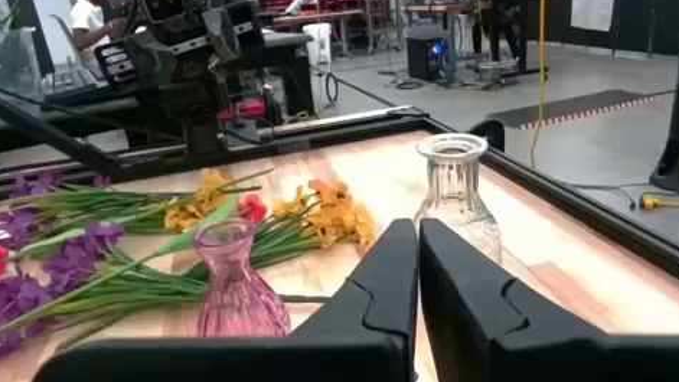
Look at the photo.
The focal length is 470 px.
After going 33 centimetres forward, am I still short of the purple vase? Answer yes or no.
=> no
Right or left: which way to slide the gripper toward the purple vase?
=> left
